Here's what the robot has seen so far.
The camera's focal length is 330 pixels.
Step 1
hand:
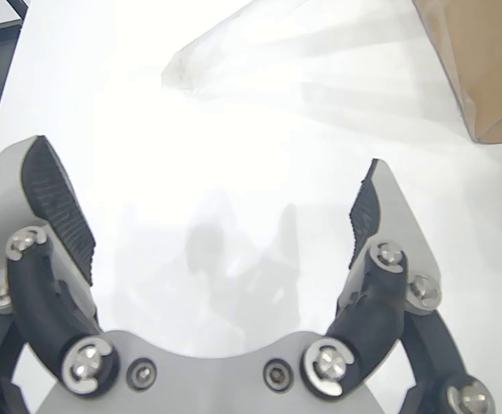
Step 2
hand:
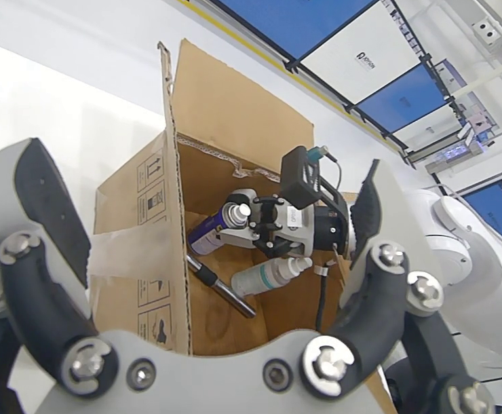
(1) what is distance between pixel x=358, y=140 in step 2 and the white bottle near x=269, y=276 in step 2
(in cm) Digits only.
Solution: 376.8
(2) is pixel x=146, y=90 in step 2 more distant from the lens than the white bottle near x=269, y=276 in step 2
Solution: yes
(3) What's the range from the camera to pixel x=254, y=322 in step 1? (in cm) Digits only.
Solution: 21.4
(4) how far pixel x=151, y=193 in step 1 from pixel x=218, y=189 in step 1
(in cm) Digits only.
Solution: 5.0
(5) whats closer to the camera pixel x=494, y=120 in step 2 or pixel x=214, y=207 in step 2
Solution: pixel x=214, y=207 in step 2
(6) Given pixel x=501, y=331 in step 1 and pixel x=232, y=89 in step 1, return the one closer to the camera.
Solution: pixel x=501, y=331 in step 1
